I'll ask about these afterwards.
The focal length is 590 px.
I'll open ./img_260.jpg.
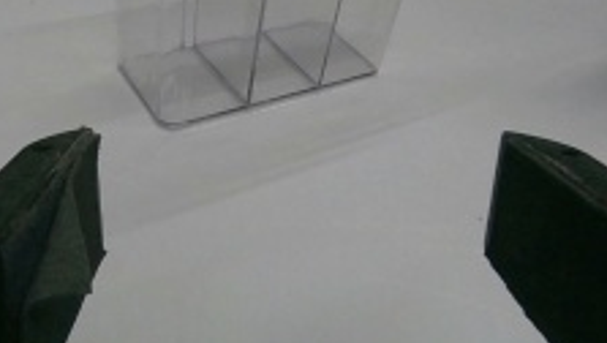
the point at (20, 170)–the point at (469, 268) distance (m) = 0.186
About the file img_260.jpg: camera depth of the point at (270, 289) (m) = 0.205
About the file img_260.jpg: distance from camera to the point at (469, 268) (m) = 0.232
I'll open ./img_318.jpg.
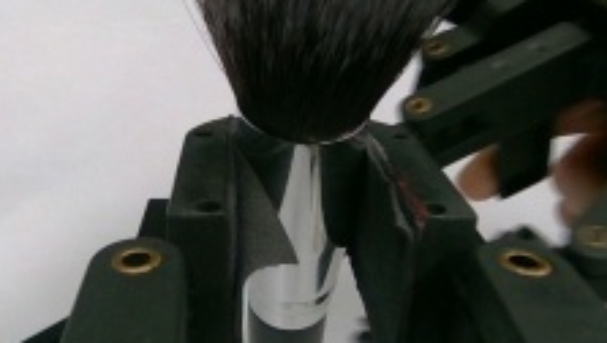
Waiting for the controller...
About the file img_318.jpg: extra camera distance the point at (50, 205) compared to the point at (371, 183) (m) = 0.141
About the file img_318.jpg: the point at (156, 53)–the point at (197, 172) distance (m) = 0.263
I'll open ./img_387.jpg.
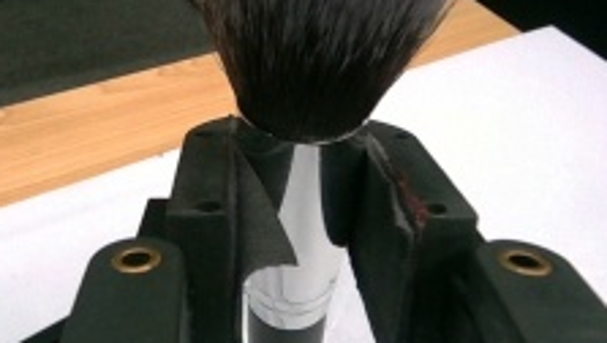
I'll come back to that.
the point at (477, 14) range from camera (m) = 0.584
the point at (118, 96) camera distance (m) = 0.402
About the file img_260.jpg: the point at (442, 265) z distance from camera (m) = 0.230
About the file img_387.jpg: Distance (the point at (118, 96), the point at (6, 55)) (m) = 1.159
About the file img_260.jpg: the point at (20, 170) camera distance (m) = 0.081
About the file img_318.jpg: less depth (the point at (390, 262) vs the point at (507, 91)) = point at (390, 262)
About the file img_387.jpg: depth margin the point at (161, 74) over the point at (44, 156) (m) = 0.078
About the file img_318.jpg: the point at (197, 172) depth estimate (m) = 0.084
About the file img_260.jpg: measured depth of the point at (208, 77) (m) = 0.248
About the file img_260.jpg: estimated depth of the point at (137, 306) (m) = 0.189
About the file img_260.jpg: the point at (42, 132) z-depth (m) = 0.239
